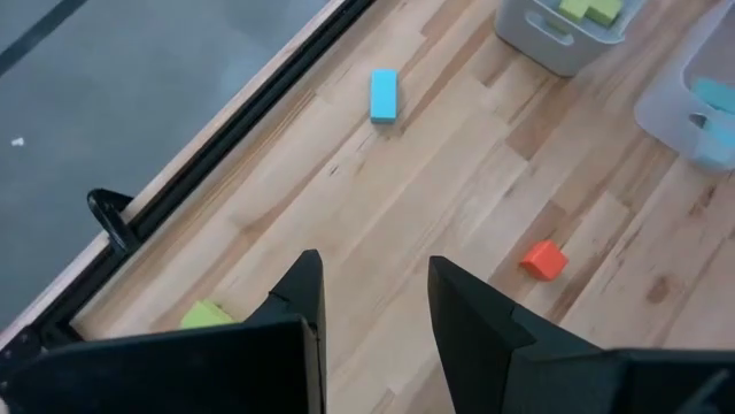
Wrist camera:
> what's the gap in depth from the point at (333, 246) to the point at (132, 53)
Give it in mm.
1000 millimeters
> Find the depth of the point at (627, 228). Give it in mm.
412 millimeters
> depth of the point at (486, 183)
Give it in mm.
422 millimeters
